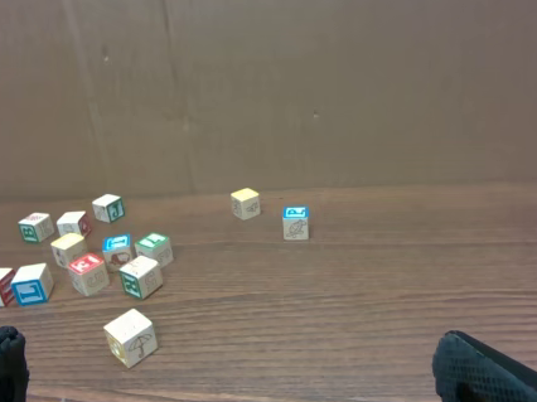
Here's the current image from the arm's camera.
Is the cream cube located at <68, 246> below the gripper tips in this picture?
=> no
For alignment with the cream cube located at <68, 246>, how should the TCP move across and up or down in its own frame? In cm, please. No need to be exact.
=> 20 centimeters left, then 18 centimeters down
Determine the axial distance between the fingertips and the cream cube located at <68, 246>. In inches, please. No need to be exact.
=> ~13 inches
